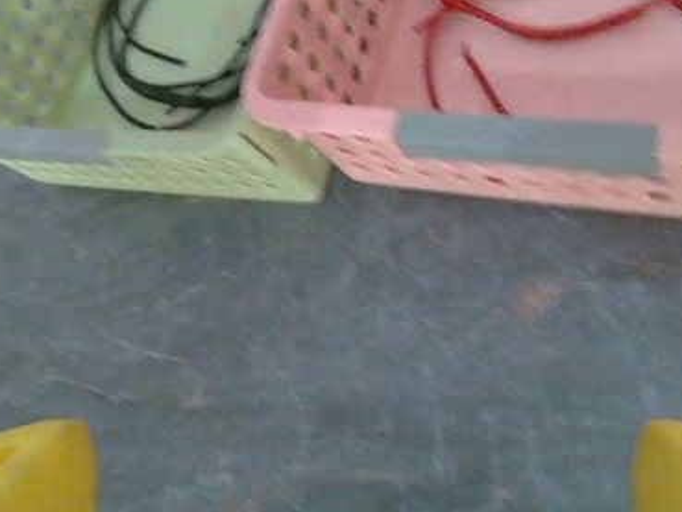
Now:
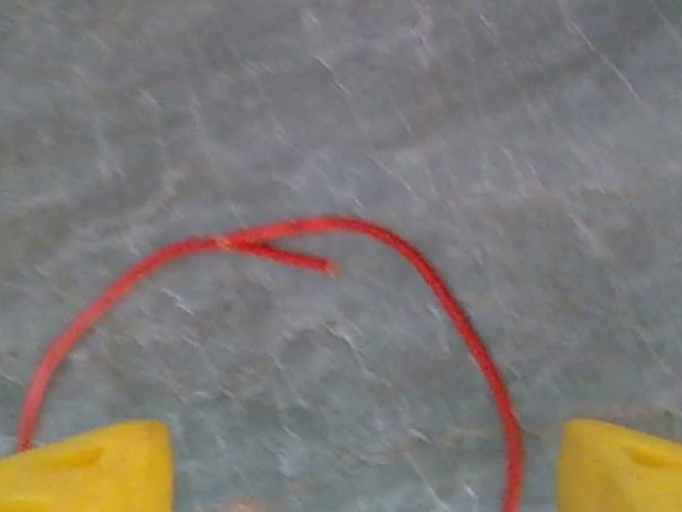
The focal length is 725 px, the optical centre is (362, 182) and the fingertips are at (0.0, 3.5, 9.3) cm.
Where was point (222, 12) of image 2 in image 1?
[566, 359]
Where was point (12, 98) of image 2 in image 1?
[361, 376]
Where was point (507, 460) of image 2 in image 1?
out of view
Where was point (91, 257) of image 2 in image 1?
out of view
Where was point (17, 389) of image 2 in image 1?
out of view
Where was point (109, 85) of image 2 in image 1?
[453, 393]
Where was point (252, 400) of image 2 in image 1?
out of view
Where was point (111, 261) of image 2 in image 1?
out of view
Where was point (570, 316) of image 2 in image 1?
out of view
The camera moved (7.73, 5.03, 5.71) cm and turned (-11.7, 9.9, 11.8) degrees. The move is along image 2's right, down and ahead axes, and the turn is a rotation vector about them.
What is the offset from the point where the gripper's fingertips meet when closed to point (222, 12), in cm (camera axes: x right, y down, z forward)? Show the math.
Match in image 1: (566, 359)
Lens distortion: small
Corrected for the turn = (566, 359) rotated by (11.7, -9.9, -11.8) degrees = (448, 175)
Parallax in x = 448 - 222 = 226 px
Pixels from centre = 448 - 362 = 86 px
Depth = (focal length · move right - pixels from centre · move ahead) / parallax = (725 · 7.73 - 86 · 5.71) / 226 = (5604.25 - 491.06) / 226 = 5113.19 / 226 = 22.6 cm
Right of the camera = (x - centre x) · depth / focal length = (222 - 362) · 22.6 / 725 = -4.4 cm
Down from the camera = (y - centre y) · depth / focal length = (12 - 182) · 22.6 / 725 = -5.3 cm
From the fingertips = (right, down, depth) - fingertips = (-4.4, -5.3, 22.6) - (0.0, 3.5, 9.3) = (-4.4, -8.8, 13.3) cm
Between the fingers? no
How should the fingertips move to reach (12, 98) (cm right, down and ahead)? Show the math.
Match in image 1: (361, 376)
Lens distortion: small
Corrected for the turn = (361, 376) rotated by (11.7, -9.9, -11.8) degrees = (261, 234)
Parallax in x = 261 - 12 = 249 px
Pixels from centre = 261 - 362 = -101 px
Depth = (focal length · move right - pixels from centre · move ahead) / parallax = (725 · 7.73 - (-101) · 5.71) / 249 = (5604.25 - (-576.71)) / 249 = 6180.96 / 249 = 24.8 cm
Right of the camera = (x - centre x) · depth / focal length = (12 - 362) · 24.8 / 725 = -12.0 cm
Down from the camera = (y - centre y) · depth / focal length = (98 - 182) · 24.8 / 725 = -2.9 cm
From the fingertips = (right, down, depth) - fingertips = (-12.0, -2.9, 24.8) - (0.0, 3.5, 9.3) = (-12.0, -6.4, 15.5) cm
Between the fingers? no
